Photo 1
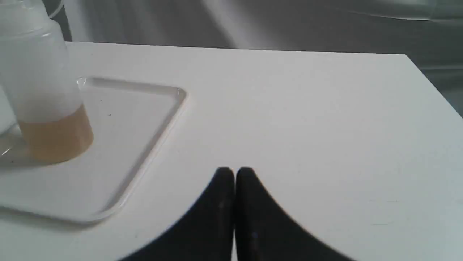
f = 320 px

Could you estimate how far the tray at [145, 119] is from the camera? 17.9 in
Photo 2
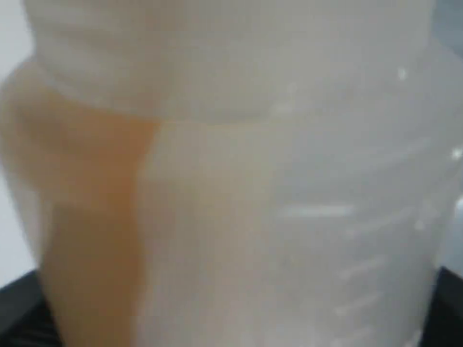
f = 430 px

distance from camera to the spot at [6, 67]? 11.7 in
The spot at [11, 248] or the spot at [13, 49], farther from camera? the spot at [11, 248]
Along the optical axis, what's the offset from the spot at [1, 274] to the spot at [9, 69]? -3.4 in
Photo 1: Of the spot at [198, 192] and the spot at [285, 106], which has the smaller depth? the spot at [198, 192]
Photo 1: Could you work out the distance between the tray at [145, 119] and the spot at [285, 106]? 8.4 in
